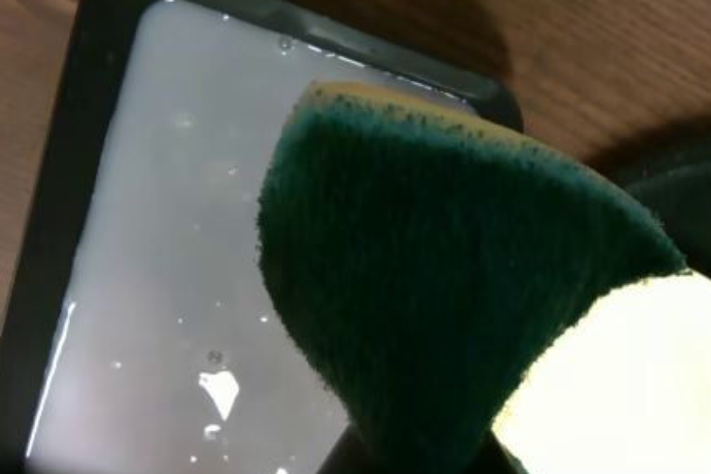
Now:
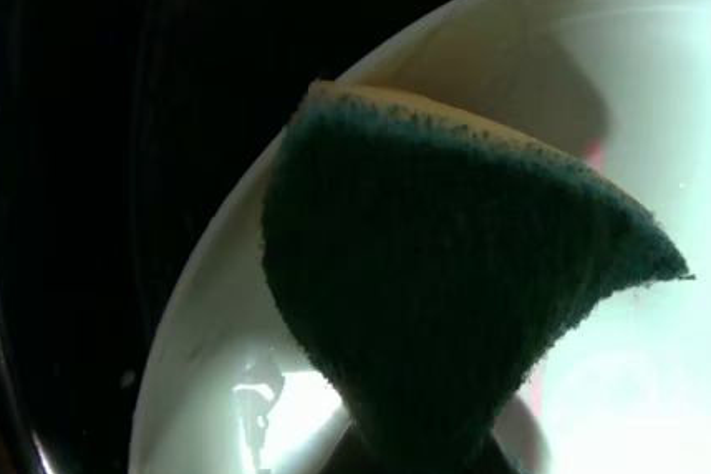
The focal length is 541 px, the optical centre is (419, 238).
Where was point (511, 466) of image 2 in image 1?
on the gripper
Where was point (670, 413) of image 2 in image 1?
out of view
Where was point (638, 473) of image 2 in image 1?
out of view
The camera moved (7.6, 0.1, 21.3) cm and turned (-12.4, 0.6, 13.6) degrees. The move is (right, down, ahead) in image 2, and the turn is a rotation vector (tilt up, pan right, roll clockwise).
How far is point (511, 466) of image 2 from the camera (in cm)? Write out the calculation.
Same point in image 1: it moves with the camera, so can't triangulate
Depth ≈ 7.5 cm
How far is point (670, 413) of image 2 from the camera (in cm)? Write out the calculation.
Same point in image 1: out of view, so can't triangulate
Depth ≈ 12.7 cm
